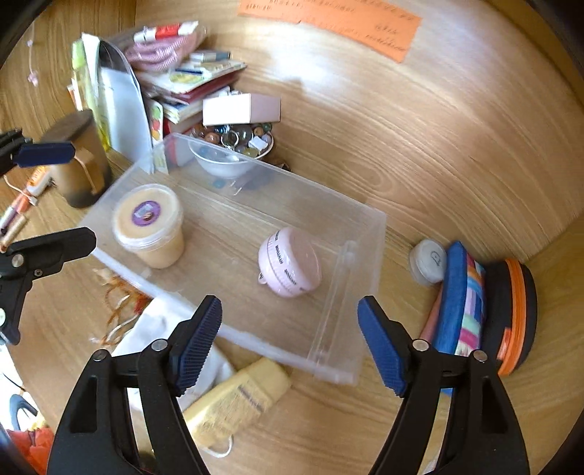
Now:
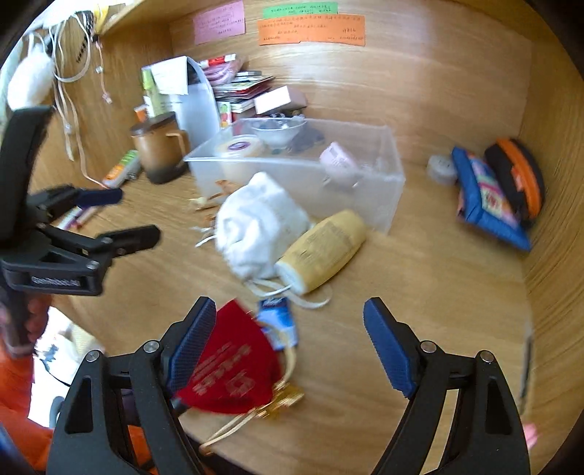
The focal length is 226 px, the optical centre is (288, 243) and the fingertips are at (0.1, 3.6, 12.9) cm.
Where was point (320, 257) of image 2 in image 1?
[223, 427]
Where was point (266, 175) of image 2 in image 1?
[169, 305]
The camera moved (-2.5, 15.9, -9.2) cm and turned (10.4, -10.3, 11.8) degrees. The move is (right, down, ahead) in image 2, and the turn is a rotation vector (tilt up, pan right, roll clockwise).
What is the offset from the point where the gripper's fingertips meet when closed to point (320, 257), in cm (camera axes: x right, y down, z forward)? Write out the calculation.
Match in image 1: (223, 427)
Lens distortion: too large to triangulate
Depth by eye ≈ 19.6 cm
Right of the camera = (x − centre x) × depth ÷ focal length = (320 − 288) × 19.6 ÷ 226 = 2.8 cm
Down from the camera = (y − centre y) × depth ÷ focal length = (257 − 243) × 19.6 ÷ 226 = 1.2 cm
From the fingertips = (right, down, depth) − fingertips = (2.8, 1.2, 19.6) − (0.1, 3.6, 12.9) = (2.7, -2.4, 6.7) cm
Is that point where the fingertips would close? no
